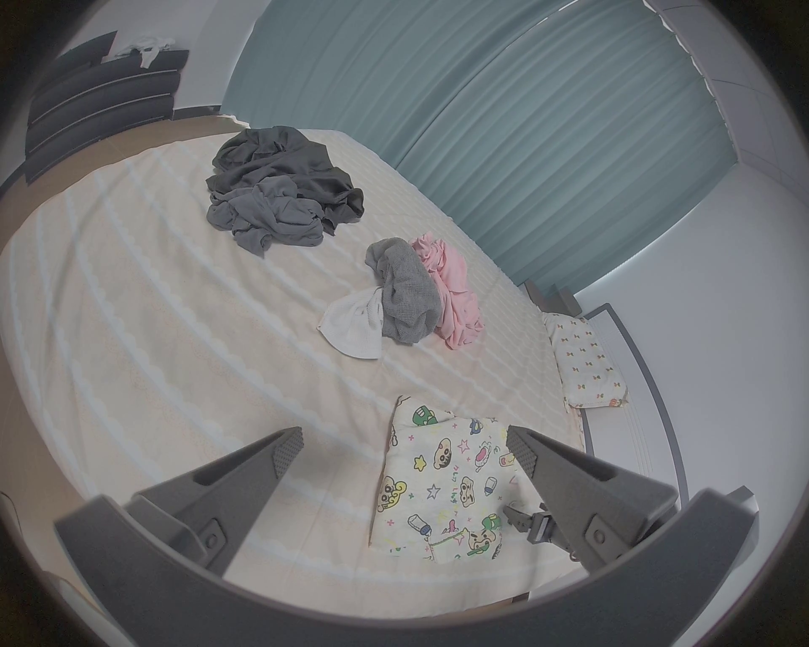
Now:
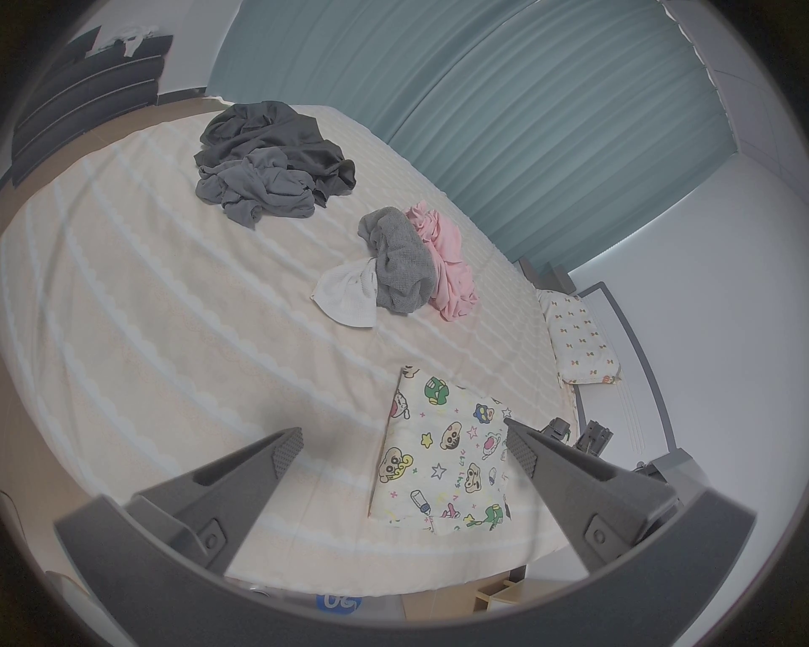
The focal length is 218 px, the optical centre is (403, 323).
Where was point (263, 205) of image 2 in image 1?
[273, 233]
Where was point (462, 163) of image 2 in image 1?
[468, 187]
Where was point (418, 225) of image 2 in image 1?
[424, 256]
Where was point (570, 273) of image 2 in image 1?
[576, 295]
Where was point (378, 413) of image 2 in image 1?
[380, 444]
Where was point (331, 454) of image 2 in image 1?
[333, 484]
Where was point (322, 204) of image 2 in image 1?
[331, 232]
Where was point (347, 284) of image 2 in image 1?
[353, 315]
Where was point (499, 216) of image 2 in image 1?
[506, 239]
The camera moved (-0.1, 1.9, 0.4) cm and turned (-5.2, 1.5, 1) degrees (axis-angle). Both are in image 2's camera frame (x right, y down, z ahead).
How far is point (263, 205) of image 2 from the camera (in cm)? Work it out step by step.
Match in image 1: (273, 233)
Lens distortion: too large to triangulate
Estimated depth ≈ 29.7 cm
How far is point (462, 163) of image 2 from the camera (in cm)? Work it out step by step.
Match in image 1: (468, 187)
Lens distortion: too large to triangulate
Estimated depth ≈ 117.2 cm
